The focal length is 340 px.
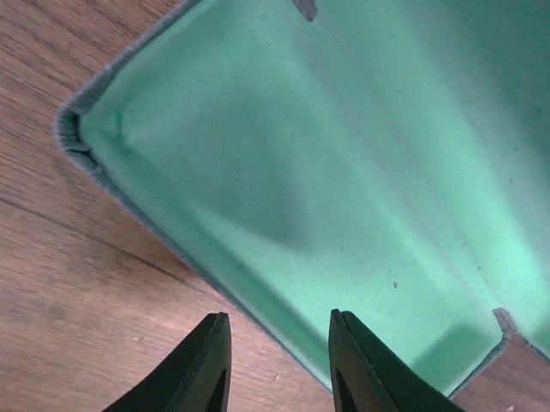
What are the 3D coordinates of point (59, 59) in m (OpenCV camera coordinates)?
(-0.057, -0.039, 0.086)

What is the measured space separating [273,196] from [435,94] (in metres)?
0.061

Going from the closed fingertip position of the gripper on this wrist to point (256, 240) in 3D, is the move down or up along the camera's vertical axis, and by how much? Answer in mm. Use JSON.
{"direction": "up", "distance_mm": 24}

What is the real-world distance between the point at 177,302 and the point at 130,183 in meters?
0.043

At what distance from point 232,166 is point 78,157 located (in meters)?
0.043

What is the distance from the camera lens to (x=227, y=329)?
0.304 ft

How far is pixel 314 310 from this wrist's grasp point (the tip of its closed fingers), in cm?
3.3

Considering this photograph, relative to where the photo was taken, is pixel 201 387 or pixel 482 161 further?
pixel 482 161

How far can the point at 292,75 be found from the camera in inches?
3.98

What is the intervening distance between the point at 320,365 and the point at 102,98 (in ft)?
0.394

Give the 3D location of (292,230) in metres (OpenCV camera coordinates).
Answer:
(0.005, 0.007, 0.114)

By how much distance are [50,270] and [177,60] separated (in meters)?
0.072

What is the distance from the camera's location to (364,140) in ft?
0.363

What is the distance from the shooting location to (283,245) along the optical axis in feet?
0.377

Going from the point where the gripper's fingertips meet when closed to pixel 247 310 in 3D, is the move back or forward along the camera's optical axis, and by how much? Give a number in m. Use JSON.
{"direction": "forward", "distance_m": 0.024}

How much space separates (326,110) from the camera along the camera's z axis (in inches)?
4.17

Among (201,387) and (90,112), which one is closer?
(201,387)

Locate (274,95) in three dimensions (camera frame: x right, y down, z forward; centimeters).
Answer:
(-0.1, -3.4, 10.2)

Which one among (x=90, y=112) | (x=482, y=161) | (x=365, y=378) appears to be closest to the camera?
(x=365, y=378)

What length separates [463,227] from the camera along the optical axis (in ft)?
0.412

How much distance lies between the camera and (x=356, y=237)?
0.121 meters

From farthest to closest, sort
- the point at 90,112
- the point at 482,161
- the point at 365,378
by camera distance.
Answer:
the point at 482,161
the point at 90,112
the point at 365,378

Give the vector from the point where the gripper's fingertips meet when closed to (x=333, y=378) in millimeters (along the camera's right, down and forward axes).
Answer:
(14, 11, -5)

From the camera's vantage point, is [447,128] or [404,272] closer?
[447,128]

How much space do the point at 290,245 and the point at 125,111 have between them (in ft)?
0.215

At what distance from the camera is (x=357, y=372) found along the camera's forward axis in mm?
66

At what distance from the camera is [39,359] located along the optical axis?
0.106 meters
